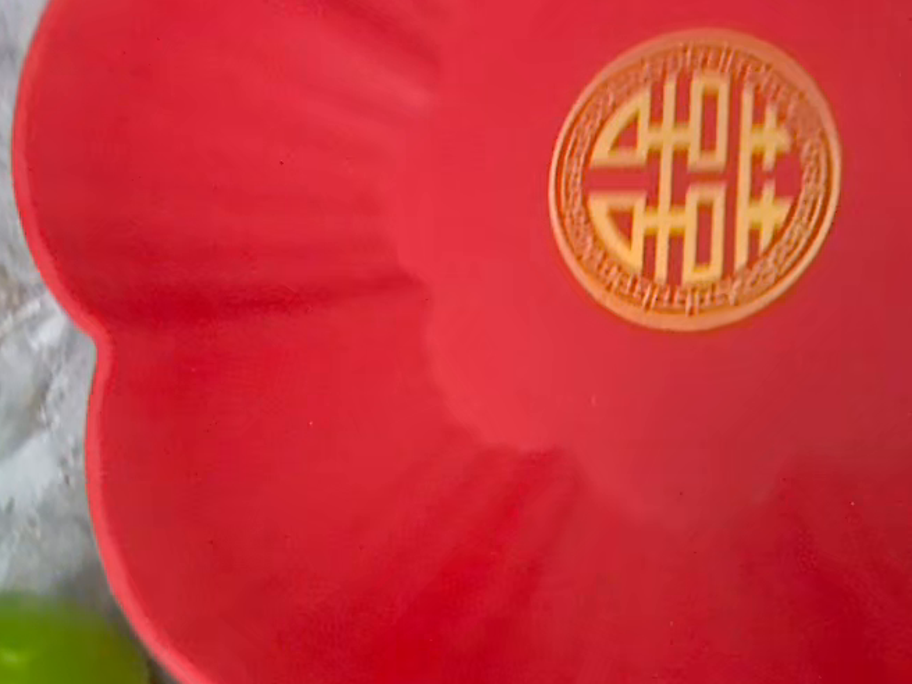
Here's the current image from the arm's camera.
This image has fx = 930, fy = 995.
Question: Would you mind estimating how wide the gold emblem located at (701, 159) is?
Answer: 60 millimeters.

Question: Tell me the distance from the viewpoint to the gold emblem located at (701, 159).
Answer: 198 millimeters.

Question: the depth at the fruit bowl located at (850, 111)?
Answer: 191 millimeters.

